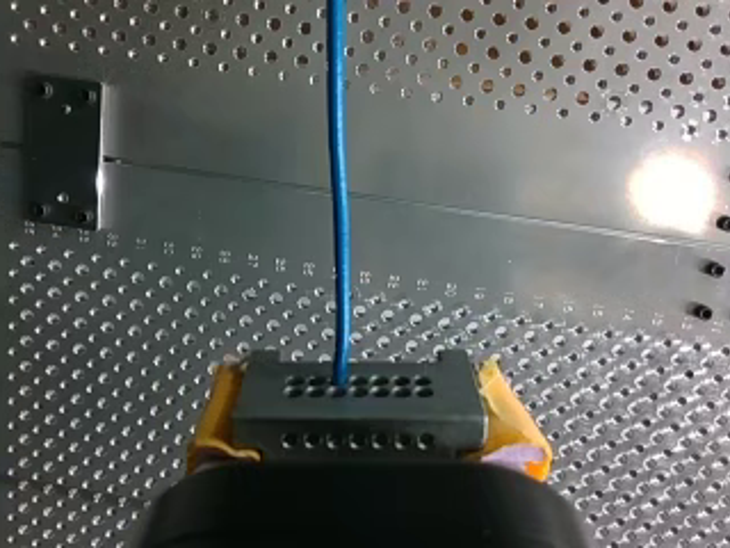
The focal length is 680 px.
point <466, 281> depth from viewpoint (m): 0.473
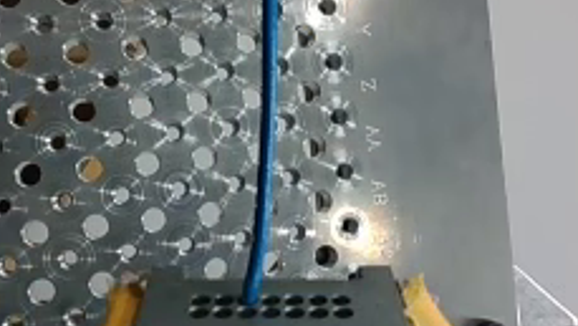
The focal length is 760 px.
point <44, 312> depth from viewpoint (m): 0.252
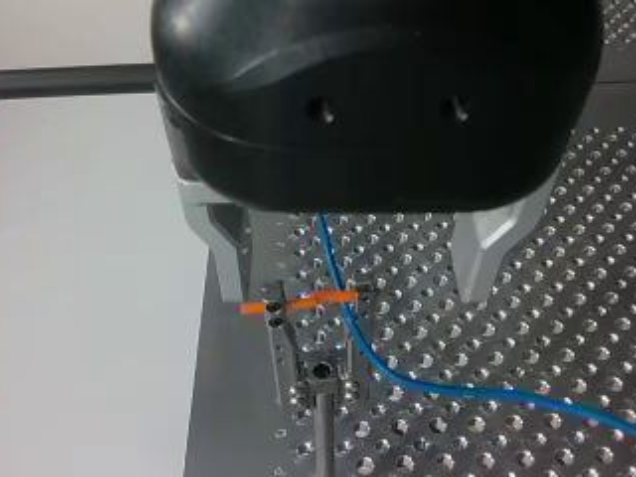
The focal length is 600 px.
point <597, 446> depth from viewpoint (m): 0.308
